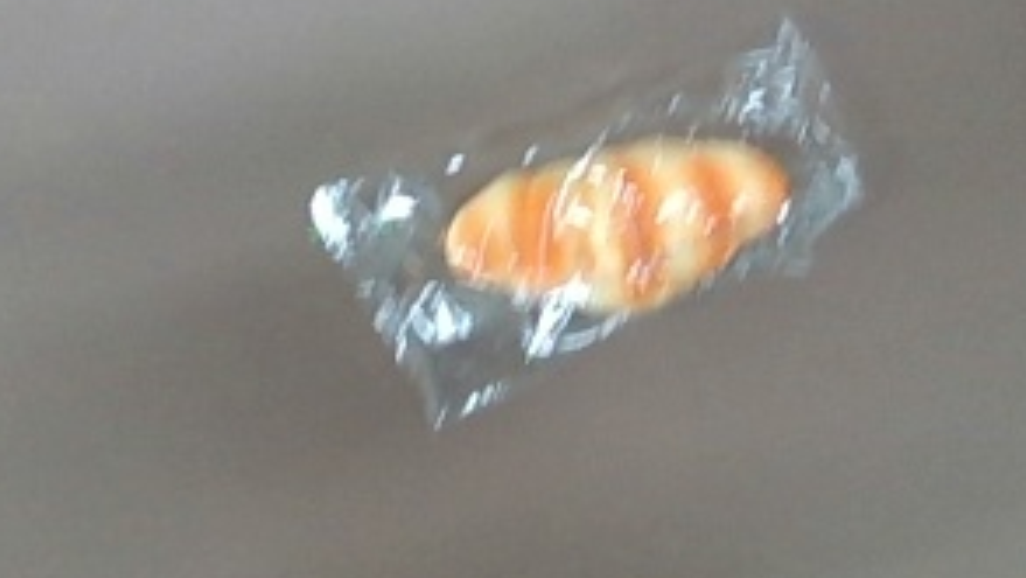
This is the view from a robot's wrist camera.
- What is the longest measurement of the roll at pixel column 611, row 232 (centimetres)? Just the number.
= 13.8
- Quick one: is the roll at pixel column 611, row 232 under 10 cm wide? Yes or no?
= Yes
